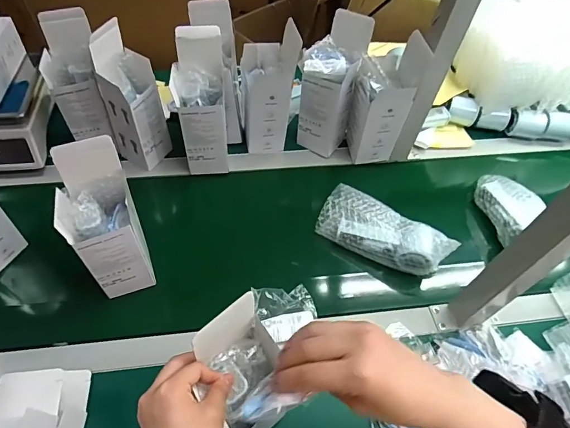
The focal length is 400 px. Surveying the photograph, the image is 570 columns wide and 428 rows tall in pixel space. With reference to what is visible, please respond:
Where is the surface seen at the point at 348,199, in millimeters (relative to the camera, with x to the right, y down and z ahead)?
(104, -24, 668)

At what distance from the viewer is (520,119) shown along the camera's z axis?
0.844 m

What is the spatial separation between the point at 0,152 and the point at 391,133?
685 millimetres

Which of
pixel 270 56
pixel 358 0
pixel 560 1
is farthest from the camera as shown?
pixel 358 0

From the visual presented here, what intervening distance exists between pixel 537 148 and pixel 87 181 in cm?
89.4

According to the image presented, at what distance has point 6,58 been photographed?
25.57 inches

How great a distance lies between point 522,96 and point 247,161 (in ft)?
1.827

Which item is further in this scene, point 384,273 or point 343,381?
point 384,273

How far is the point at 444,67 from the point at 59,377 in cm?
68.1

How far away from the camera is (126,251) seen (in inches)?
20.24

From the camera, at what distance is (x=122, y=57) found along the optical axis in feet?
2.060

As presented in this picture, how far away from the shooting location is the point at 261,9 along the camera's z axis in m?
1.708

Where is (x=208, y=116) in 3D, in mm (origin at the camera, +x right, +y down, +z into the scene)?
(-124, -157, 628)

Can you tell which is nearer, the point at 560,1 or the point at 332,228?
the point at 332,228

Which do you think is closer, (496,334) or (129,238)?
(129,238)

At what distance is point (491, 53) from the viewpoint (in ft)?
2.546

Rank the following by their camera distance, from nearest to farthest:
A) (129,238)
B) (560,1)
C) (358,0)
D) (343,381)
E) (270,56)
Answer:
(343,381) < (129,238) < (270,56) < (560,1) < (358,0)

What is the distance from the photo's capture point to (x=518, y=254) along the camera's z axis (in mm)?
486

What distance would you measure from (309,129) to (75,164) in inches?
17.14

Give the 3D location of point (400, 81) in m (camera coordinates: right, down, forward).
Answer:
(0.185, -0.214, 0.649)

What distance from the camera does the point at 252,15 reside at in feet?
5.624

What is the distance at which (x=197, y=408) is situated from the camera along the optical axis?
0.317 meters

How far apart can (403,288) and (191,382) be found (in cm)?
45.5
